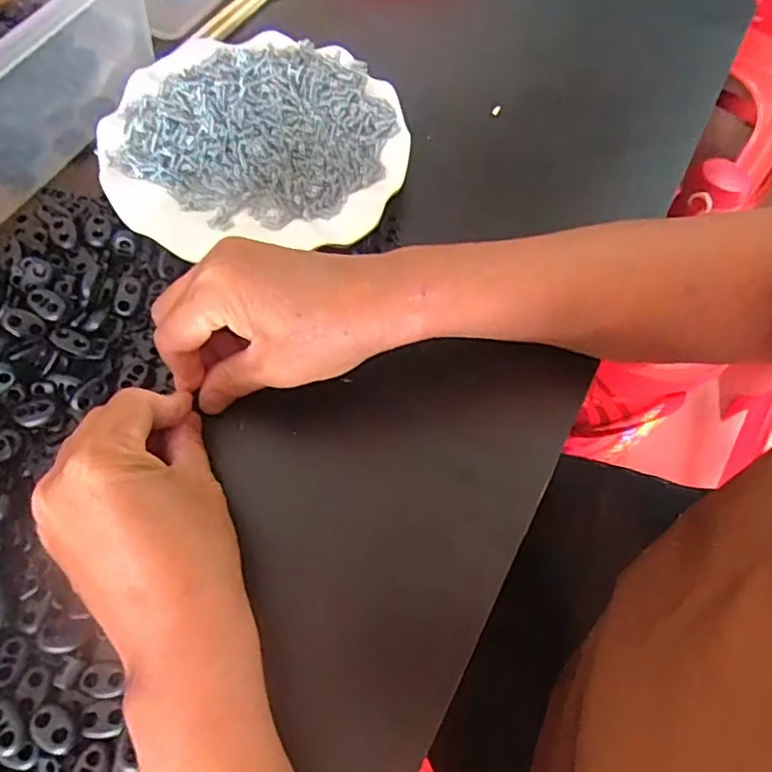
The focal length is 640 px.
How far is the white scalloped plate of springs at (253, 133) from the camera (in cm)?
40.0
